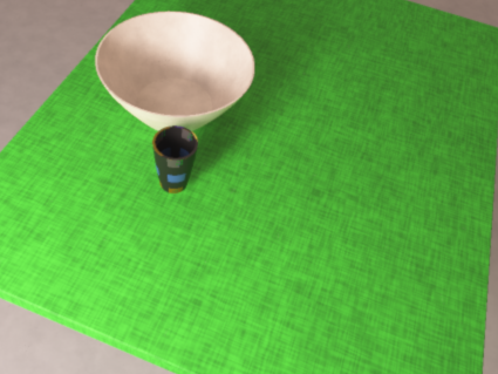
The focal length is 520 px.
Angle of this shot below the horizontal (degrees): 53
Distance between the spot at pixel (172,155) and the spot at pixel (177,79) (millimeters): 197
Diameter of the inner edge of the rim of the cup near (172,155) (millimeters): 55
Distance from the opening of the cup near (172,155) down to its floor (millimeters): 84
